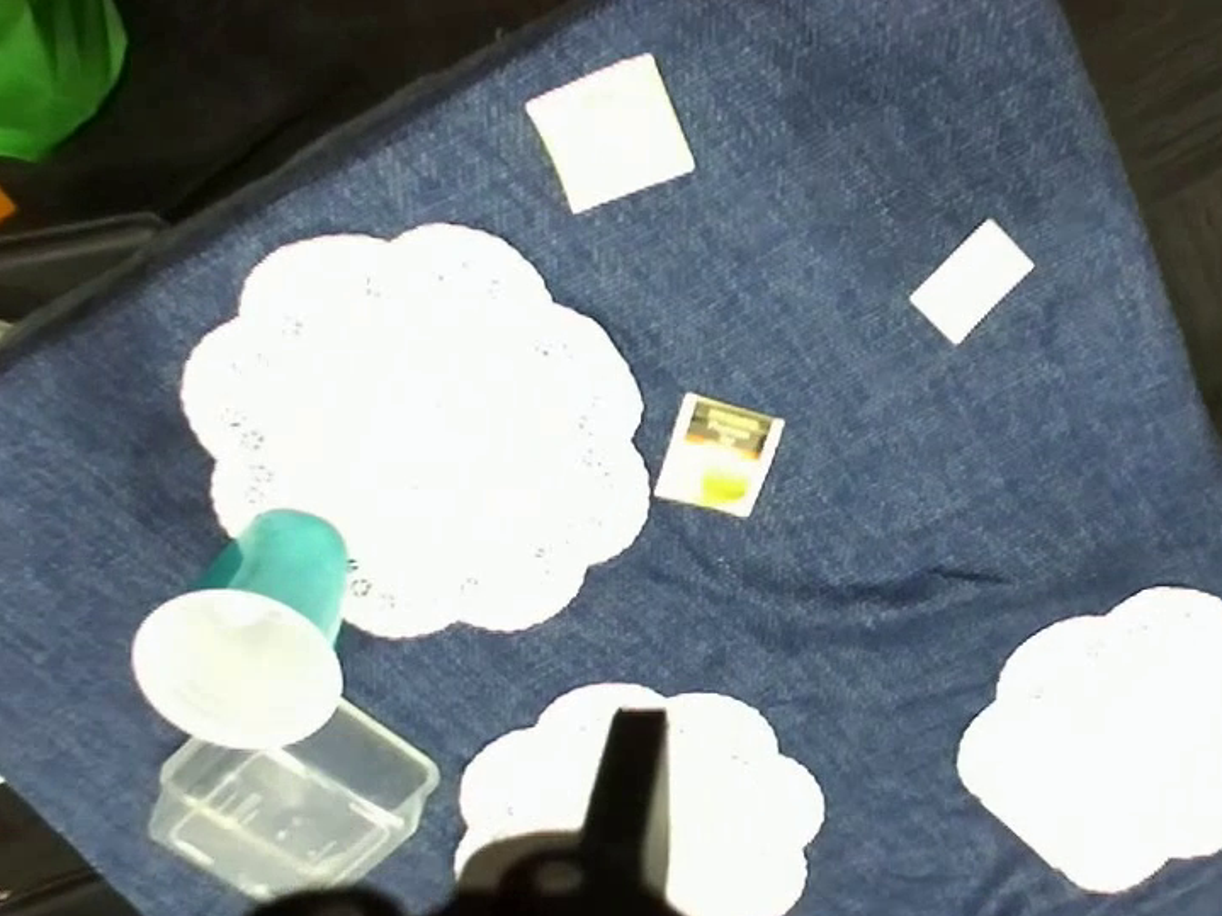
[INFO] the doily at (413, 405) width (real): 0.240 m.
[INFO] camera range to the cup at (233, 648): 0.644 m.
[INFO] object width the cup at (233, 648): 0.119 m.
